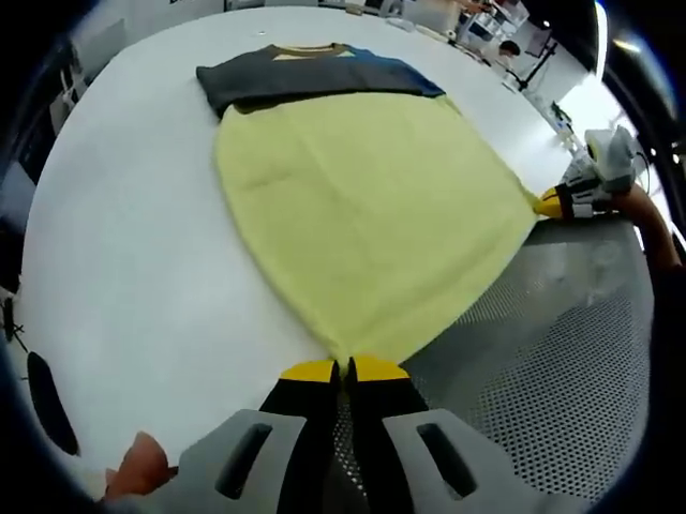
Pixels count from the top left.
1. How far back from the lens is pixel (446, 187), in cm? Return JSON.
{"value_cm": 19.9}
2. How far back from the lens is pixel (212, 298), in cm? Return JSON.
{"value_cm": 11.4}
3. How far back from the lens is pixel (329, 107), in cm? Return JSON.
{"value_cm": 19.4}
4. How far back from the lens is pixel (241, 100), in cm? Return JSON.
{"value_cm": 16.6}
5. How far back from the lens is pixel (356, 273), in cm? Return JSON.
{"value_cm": 14.5}
